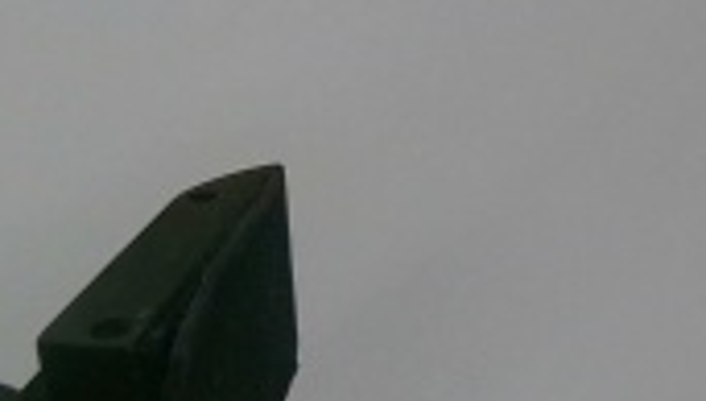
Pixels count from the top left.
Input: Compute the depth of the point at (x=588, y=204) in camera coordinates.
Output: Approx. 0.281 m.
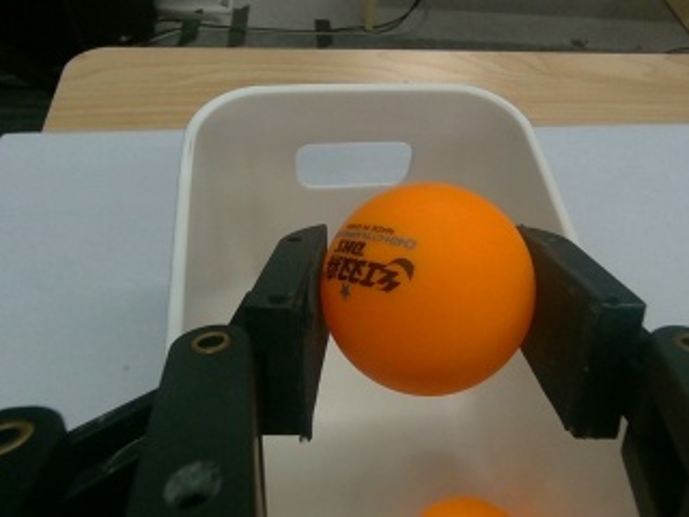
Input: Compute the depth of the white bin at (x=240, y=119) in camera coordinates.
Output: Approx. 0.144 m.
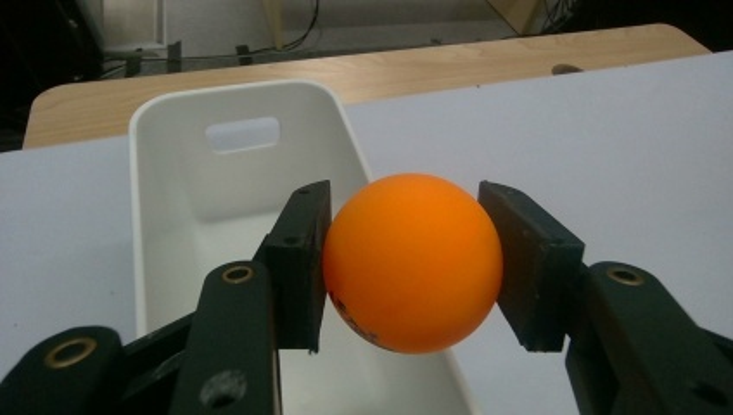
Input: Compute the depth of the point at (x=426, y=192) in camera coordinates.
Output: Approx. 0.088 m.
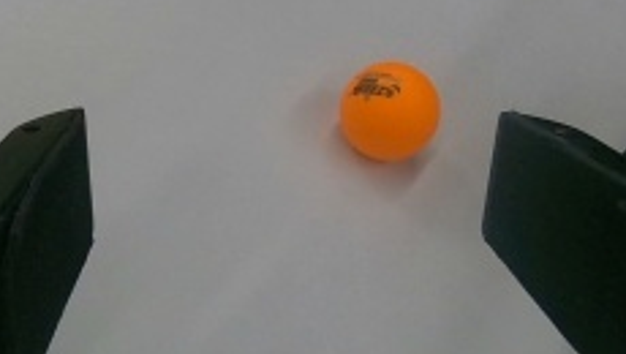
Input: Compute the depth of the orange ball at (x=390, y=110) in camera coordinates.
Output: Approx. 0.230 m.
